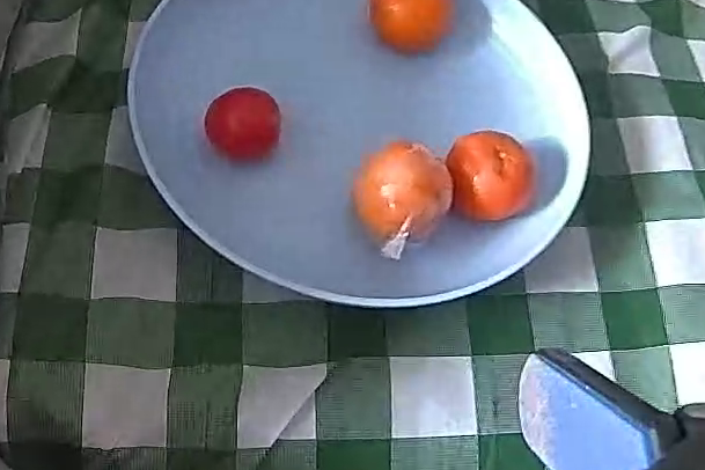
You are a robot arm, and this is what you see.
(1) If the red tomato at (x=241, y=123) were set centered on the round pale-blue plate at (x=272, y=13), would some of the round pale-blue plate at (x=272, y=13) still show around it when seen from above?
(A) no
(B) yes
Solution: (B)
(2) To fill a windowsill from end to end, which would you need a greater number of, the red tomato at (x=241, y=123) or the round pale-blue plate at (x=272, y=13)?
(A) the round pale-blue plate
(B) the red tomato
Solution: (B)
